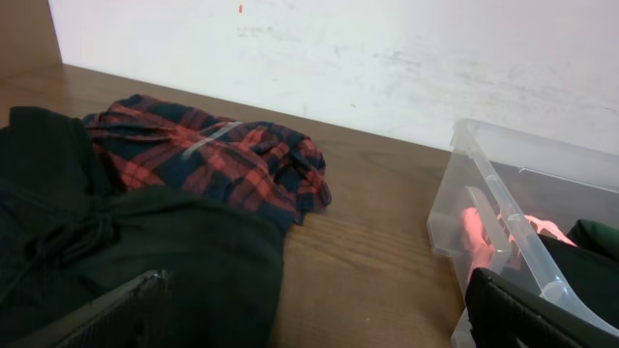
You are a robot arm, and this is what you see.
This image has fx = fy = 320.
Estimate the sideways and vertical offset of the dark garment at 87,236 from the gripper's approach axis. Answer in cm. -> left by 15.3 / down by 5.9
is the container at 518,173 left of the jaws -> No.
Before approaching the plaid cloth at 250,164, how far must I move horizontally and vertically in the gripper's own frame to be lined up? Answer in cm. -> left by 6.4 / down by 6.2
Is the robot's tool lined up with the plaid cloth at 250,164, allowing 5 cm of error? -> No.
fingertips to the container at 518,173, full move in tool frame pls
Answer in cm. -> right by 24.8 / down by 9.0 / forward by 26.5
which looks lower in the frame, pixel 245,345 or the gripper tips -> Pixel 245,345.
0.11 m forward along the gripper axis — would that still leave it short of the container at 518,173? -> Yes.
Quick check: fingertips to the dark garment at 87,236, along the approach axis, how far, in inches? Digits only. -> 4.0
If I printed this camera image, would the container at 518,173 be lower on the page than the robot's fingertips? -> No.
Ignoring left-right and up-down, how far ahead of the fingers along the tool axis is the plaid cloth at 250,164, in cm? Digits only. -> 22.7
